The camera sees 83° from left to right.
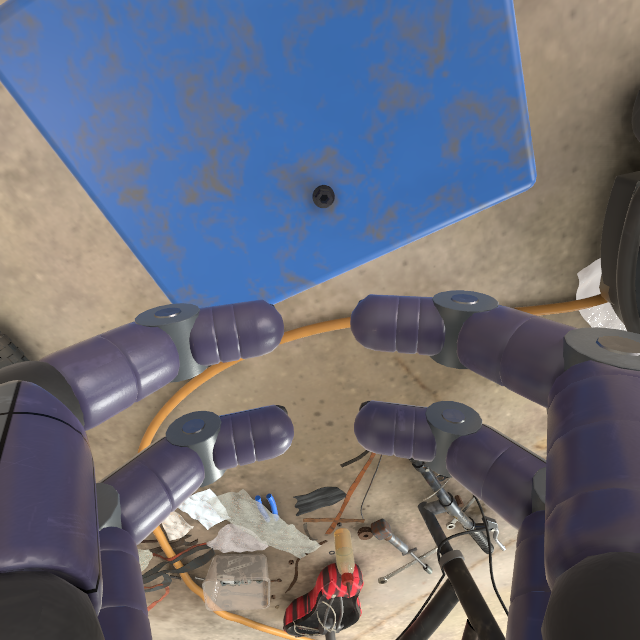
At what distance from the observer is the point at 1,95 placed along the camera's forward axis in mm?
386

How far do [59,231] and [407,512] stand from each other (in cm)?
83.8

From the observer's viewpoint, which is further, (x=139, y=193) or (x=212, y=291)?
(x=212, y=291)

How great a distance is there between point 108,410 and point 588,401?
0.105m

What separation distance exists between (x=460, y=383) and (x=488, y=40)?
1.732 feet

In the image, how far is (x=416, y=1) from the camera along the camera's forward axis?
0.196 m

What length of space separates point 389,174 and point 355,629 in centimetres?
135.1

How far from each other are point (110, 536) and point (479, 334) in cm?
11.1

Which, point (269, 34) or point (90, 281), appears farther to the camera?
point (90, 281)

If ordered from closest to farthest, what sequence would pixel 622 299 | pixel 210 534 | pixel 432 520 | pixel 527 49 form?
pixel 527 49 < pixel 622 299 < pixel 432 520 < pixel 210 534

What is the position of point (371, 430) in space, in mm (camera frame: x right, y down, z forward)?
(19, 40, 132)

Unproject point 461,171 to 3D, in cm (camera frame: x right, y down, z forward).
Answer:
(9.4, -9.9, 24.1)

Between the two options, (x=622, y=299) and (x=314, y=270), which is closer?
(x=314, y=270)

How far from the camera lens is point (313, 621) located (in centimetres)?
97.5

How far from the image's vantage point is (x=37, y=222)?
0.453 metres

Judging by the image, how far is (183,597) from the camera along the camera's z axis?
3.075 ft

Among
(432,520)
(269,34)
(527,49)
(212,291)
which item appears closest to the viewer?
(269,34)

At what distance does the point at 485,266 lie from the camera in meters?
0.525

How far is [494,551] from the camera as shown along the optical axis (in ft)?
3.046

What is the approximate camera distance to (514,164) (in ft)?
0.791

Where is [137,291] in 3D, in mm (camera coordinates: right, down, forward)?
(-255, -40, 508)

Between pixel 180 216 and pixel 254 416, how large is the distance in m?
0.166

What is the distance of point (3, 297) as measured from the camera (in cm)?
49.9
